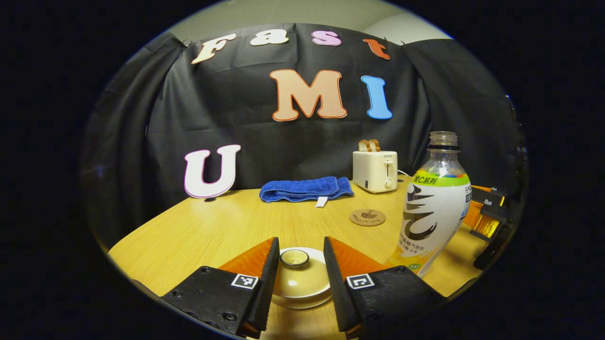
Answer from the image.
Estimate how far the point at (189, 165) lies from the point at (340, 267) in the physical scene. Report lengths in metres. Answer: 0.782
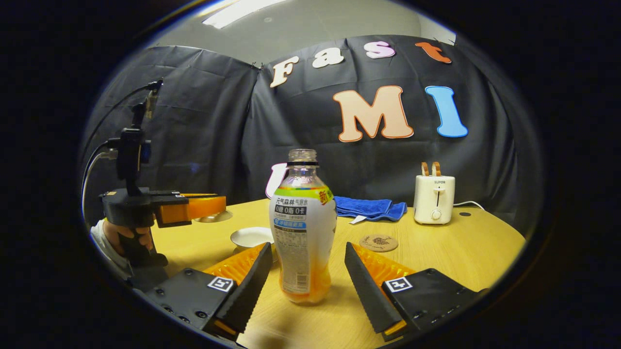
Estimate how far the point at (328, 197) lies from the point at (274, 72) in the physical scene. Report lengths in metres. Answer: 1.357
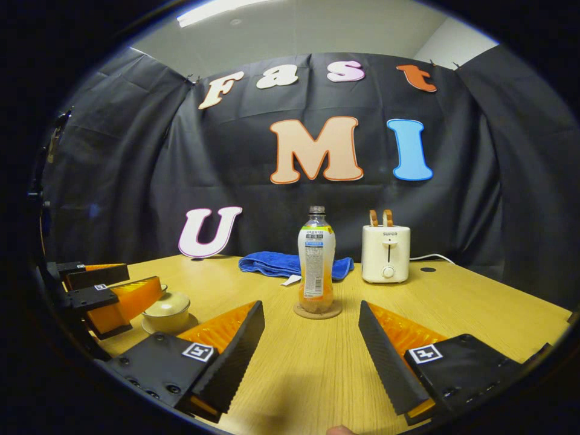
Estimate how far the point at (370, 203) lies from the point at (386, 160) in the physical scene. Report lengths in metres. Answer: 0.212
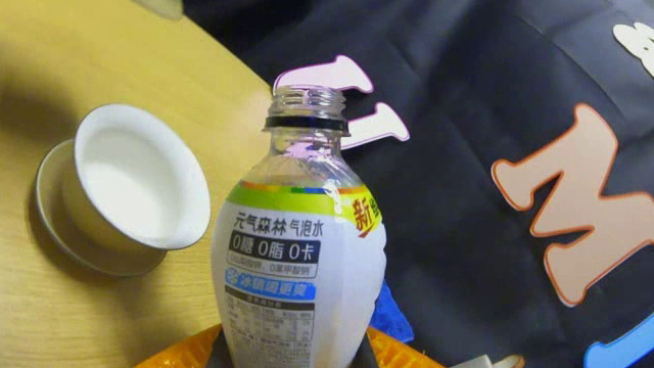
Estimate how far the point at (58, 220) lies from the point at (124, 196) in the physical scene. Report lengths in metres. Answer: 0.044
